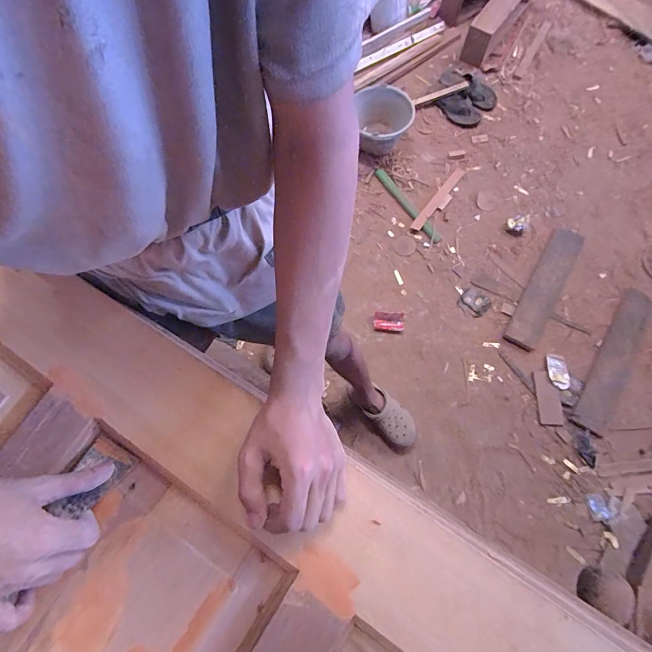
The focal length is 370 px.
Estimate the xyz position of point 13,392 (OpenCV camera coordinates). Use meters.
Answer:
(-0.329, 0.070, 0.386)

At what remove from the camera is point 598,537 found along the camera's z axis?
1146 mm

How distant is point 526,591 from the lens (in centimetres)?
31.7

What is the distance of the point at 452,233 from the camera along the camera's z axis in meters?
1.484

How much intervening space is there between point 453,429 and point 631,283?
89.7 cm

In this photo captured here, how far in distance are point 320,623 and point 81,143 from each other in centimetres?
40.8

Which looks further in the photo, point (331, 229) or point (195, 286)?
point (195, 286)

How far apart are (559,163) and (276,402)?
5.932 ft

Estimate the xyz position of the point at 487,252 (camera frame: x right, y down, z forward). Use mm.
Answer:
(641, -293, 1460)

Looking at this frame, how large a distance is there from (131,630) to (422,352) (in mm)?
1167

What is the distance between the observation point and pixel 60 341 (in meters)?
0.392

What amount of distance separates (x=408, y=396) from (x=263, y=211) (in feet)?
3.363

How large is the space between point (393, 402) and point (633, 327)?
941 millimetres

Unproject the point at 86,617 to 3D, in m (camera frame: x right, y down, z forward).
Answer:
(-0.216, 0.262, 0.331)

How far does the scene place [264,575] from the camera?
1.093ft

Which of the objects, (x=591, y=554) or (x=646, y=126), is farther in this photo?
(x=646, y=126)

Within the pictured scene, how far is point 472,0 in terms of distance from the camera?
1770mm

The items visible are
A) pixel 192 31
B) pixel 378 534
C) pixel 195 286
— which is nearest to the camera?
pixel 192 31

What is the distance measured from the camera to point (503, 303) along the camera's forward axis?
54.38 inches

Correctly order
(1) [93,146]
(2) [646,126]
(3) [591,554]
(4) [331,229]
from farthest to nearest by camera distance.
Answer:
(2) [646,126]
(3) [591,554]
(4) [331,229]
(1) [93,146]

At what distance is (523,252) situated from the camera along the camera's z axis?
144.5cm

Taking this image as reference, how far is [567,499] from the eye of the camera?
1181 mm

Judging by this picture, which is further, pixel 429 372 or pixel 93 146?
pixel 429 372
